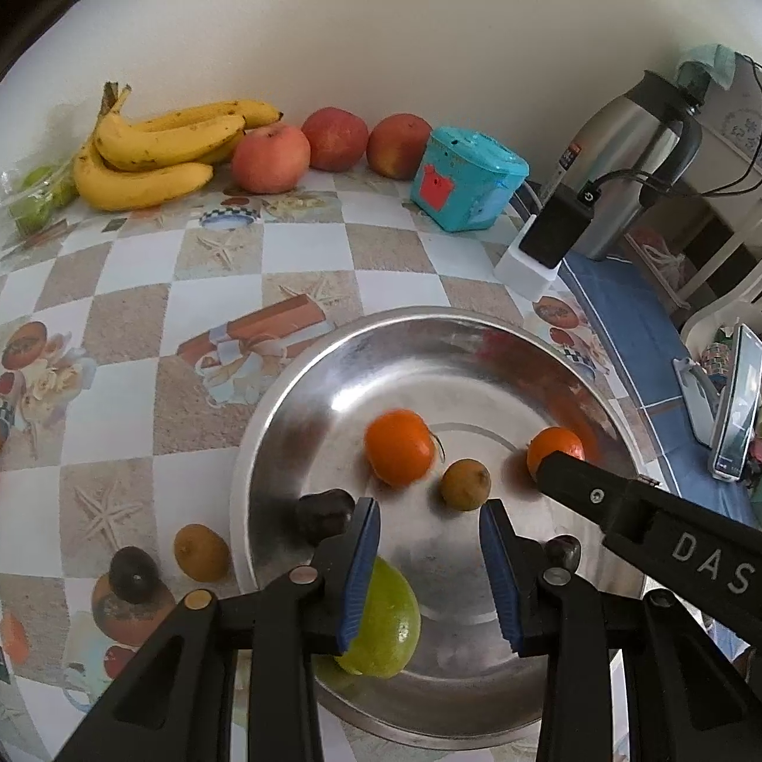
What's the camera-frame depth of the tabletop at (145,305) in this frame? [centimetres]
17.5

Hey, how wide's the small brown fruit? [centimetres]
2.7

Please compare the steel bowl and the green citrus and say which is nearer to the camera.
green citrus

